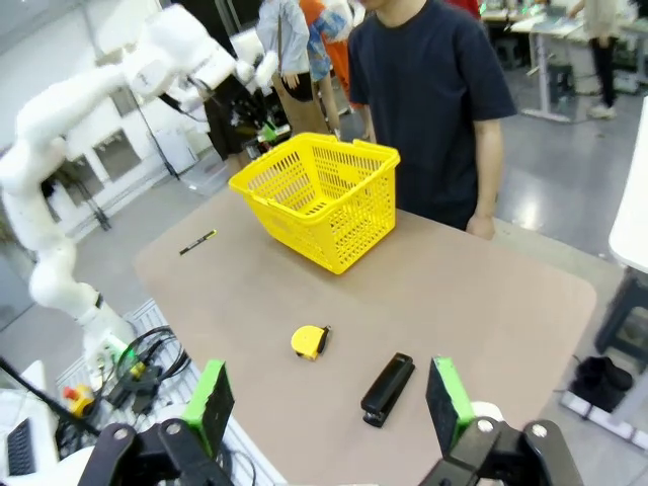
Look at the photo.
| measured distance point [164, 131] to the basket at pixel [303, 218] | 3841mm |
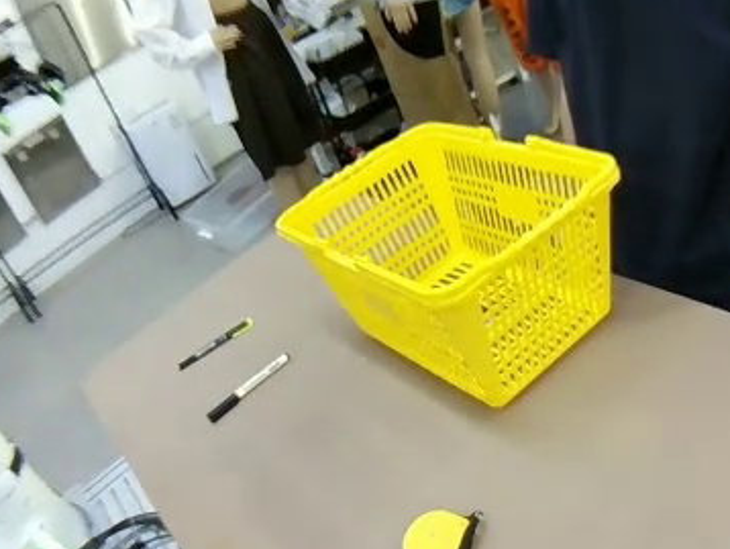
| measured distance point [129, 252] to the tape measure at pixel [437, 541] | 3927mm |
